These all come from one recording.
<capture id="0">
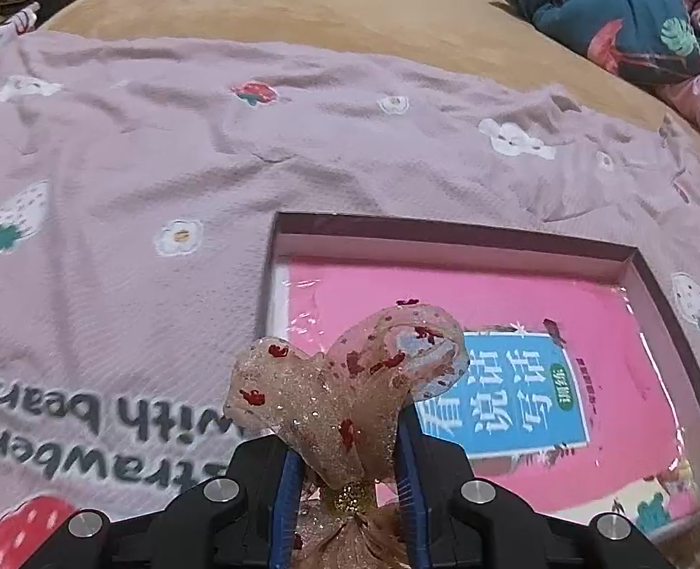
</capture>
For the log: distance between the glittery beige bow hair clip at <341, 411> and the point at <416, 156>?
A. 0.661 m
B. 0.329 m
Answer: B.
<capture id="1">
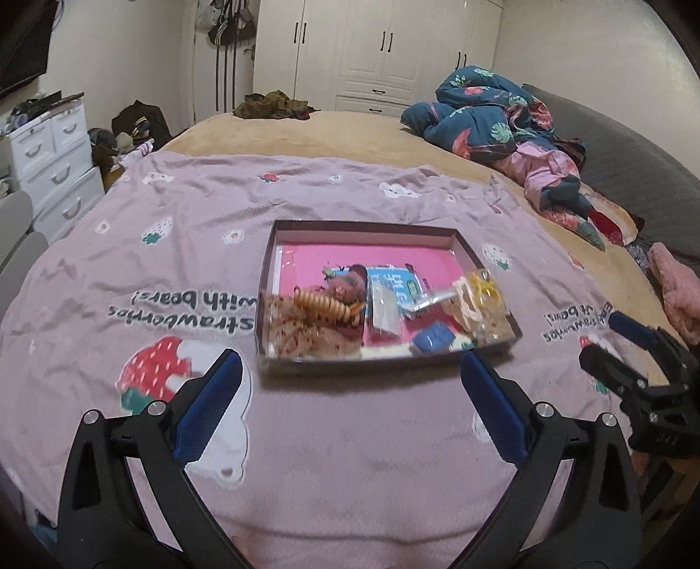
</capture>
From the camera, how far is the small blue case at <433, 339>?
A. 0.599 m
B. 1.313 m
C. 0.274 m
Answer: C.
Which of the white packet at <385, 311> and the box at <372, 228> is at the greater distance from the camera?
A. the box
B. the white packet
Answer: A.
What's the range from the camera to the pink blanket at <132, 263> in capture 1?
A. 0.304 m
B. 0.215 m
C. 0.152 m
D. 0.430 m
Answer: A.
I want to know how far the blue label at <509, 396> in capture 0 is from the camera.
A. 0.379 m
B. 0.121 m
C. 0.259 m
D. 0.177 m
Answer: C.
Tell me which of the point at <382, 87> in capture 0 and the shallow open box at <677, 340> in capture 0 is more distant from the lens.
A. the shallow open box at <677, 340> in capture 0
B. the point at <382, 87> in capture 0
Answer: B.
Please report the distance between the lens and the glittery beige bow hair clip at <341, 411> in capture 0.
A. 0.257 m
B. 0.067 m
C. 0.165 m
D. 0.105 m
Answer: D.
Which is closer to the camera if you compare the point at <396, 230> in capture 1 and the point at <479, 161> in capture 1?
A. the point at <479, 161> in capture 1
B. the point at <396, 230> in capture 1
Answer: B.
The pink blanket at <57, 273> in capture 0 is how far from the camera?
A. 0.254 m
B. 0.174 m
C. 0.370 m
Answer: A.
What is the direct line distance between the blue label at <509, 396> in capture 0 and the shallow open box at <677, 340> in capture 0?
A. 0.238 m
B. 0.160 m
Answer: B.
